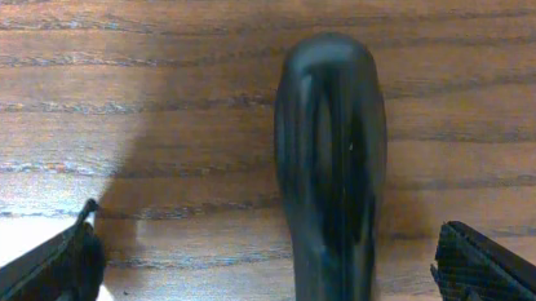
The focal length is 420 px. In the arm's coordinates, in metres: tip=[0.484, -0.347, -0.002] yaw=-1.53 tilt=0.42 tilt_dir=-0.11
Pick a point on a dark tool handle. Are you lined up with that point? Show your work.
Dark tool handle: at (331, 136)
Spot straight below the gripper: (263, 249)
Gap right in the image ≈ 0.011 m
Gap up in the image ≈ 0.029 m
Image right, in the arm's axes = (cos(yaw), sin(yaw)) = (cos(-1.53), sin(-1.53)) = (0.041, -0.999)
Image up, in the arm's axes = (-sin(yaw), cos(yaw)) = (0.999, 0.041)
Move = gap right · image right + gap up · image up = 0.011 · (0.041, -0.999) + 0.029 · (0.999, 0.041) = (0.029, -0.010) m
Goal = tip + move = (0.484, -0.347) + (0.029, -0.010) = (0.513, -0.357) m
Distance to move = √(0.029² + (-0.010)²) = 0.031 m
Lined up (within 0.02 m)? 0.031 ≥ 0.02, so no
